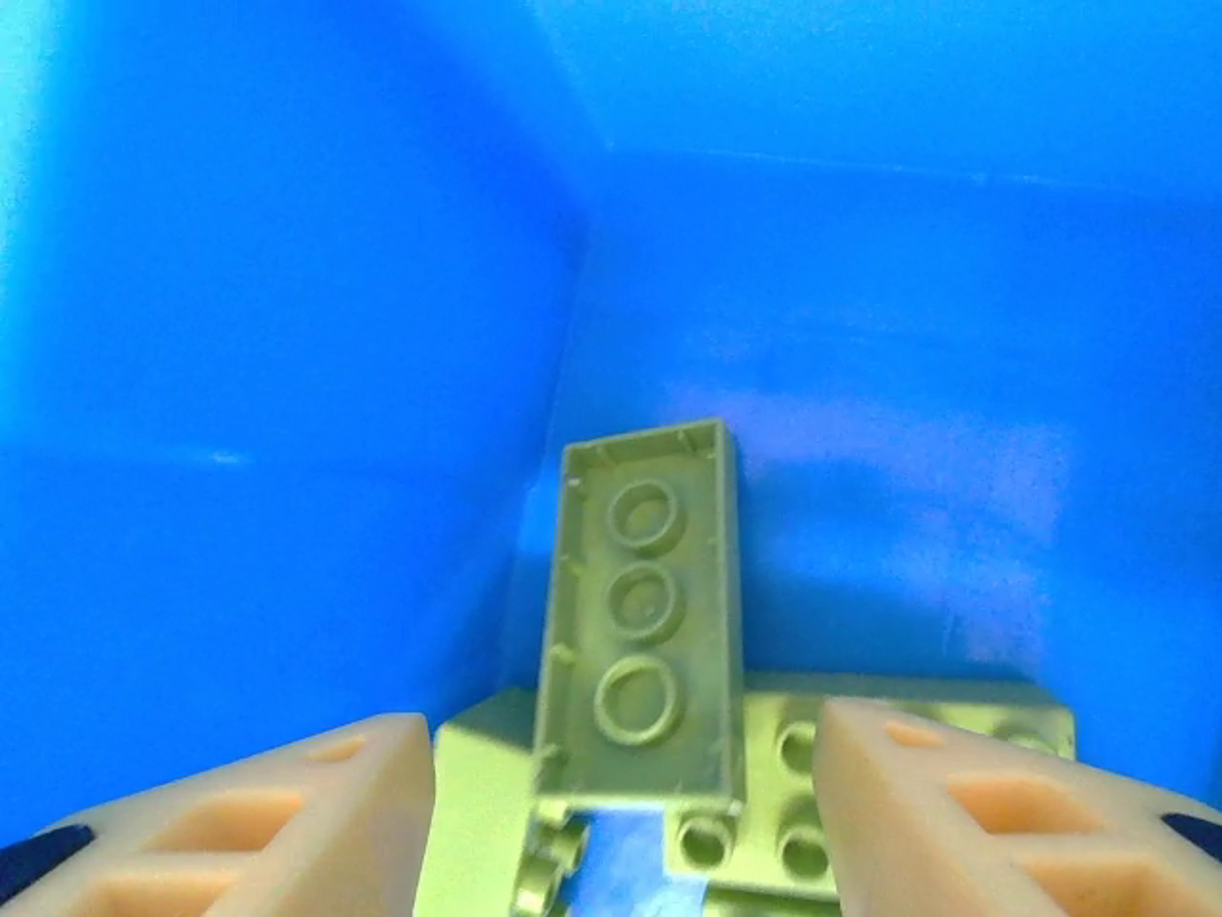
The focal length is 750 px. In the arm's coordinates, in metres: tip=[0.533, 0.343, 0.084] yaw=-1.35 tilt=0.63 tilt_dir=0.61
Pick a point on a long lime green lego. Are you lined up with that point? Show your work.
Long lime green lego: at (638, 725)
Spot straight below the gripper: (658, 709)
Gap right in the image ≈ -0.004 m
Gap up in the image ≈ -0.003 m
Image right, in the arm's axes = (cos(yaw), sin(yaw)) = (cos(-1.35), sin(-1.35)) = (0.219, -0.976)
Image up, in the arm's axes = (-sin(yaw), cos(yaw)) = (0.976, 0.219)
Move = gap right × image right + gap up × image up = -0.004 × (0.219, -0.976) + (-0.003) × (0.976, 0.219) = (-0.004, 0.003) m
Target = tip + move = (0.533, 0.343) + (-0.004, 0.003) = (0.529, 0.346) m
Distance to move = √((-0.004)² + 0.003²) = 0.005 m
Lined up (within 0.02 m)? 0.005 < 0.02, so yes
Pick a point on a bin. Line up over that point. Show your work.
Bin: at (340, 258)
Spot straight below the gripper: (658, 709)
Gap right in the image ≈ -0.027 m
Gap up in the image ≈ 0.058 m
Image right, in the arm's axes = (cos(yaw), sin(yaw)) = (cos(-1.35), sin(-1.35)) = (0.219, -0.976)
Image up, in the arm's axes = (-sin(yaw), cos(yaw)) = (0.976, 0.219)
Move = gap right × image right + gap up × image up = -0.027 × (0.219, -0.976) + 0.058 × (0.976, 0.219) = (0.051, 0.039) m
Target = tip + move = (0.533, 0.343) + (0.051, 0.039) = (0.584, 0.382) m
Distance to move = √(0.051² + 0.039²) = 0.064 m
Already lined up (within 0.02 m)? 0.064 ≥ 0.02, so no
